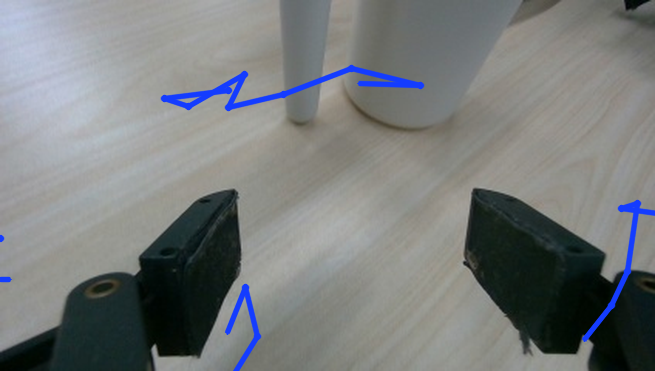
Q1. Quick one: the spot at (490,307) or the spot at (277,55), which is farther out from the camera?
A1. the spot at (277,55)

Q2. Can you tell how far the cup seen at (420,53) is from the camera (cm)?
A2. 14.6 cm

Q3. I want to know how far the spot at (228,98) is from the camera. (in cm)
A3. 18.8 cm

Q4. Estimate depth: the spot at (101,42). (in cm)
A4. 20.3 cm

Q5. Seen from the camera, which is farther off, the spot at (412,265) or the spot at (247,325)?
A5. the spot at (412,265)

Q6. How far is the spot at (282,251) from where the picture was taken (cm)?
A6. 14.1 cm

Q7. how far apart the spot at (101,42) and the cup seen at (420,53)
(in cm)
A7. 19.0 cm

